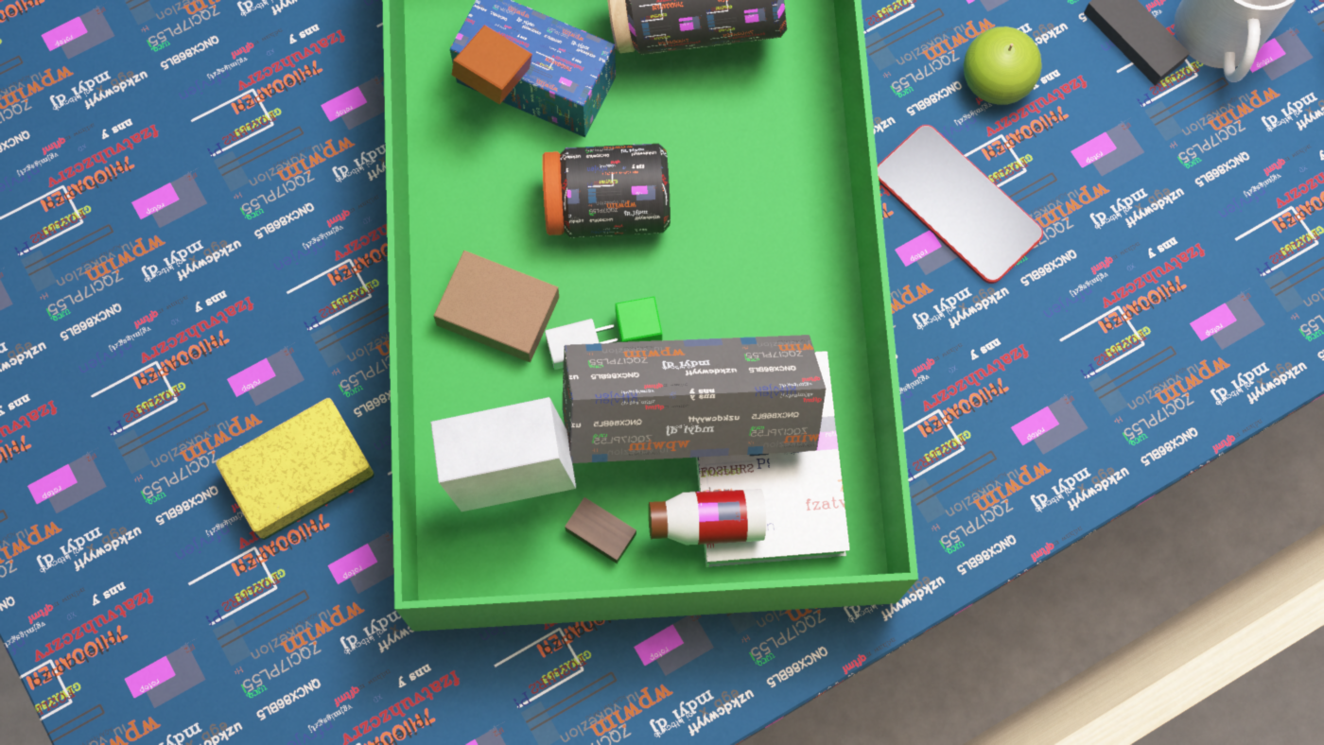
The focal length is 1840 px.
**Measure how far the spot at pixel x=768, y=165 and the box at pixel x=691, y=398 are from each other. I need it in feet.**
approximately 0.9 ft

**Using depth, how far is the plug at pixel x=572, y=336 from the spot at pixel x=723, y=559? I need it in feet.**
approximately 0.8 ft

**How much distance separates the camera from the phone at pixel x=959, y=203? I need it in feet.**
approximately 5.3 ft

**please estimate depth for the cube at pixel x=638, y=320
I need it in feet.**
approximately 5.1 ft

